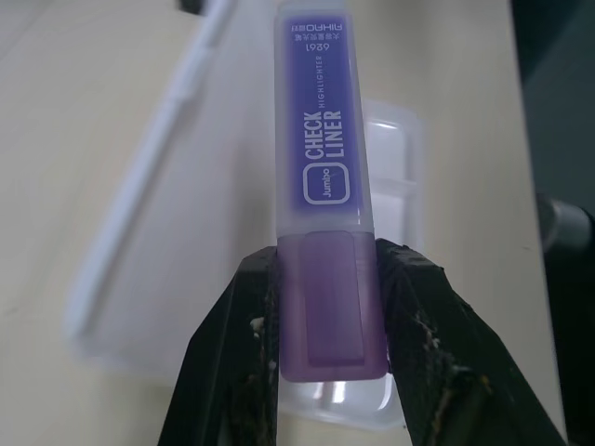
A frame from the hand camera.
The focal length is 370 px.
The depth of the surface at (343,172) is 9.5 cm.
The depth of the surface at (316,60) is 10.3 cm.
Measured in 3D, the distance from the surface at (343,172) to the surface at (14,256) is 19.7 cm.
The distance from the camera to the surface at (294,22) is 10.8 cm.
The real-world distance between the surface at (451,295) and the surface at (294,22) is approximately 8.7 cm.
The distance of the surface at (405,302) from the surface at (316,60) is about 7.0 cm.
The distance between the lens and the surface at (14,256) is 19.8 cm.
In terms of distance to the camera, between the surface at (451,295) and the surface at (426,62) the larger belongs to the surface at (426,62).
